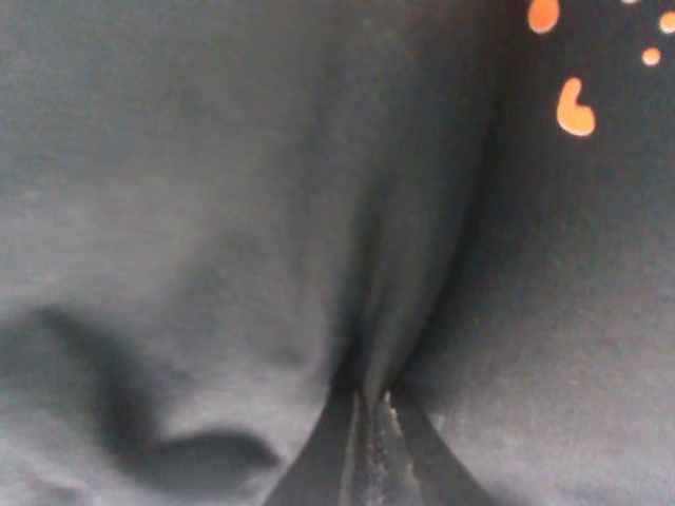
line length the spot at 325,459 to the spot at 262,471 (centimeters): 4.9
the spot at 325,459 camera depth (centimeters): 9.2
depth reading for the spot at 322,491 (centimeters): 8.5
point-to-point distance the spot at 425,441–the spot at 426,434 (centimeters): 0.2
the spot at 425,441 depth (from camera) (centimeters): 9.7
